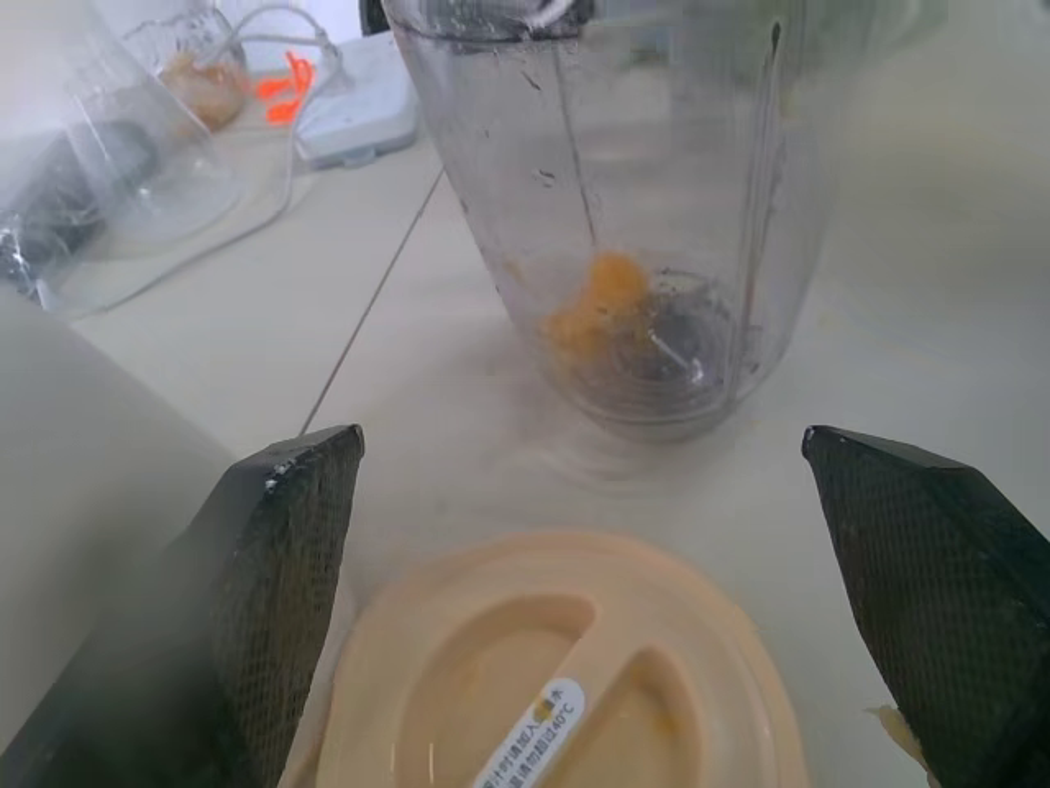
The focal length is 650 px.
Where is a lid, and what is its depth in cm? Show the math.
Position in the image: (560, 682)
Edges: (342, 660), (770, 660)
Size in pixels = 770 − 342 = 428 px
Real size ≈ 12.2 cm
Depth = focal length × real size / size in pixels = 650 × 12.2 / 428 = 18.5 cm
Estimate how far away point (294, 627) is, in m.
0.072
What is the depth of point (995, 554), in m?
0.061
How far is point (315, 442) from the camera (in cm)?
8.4
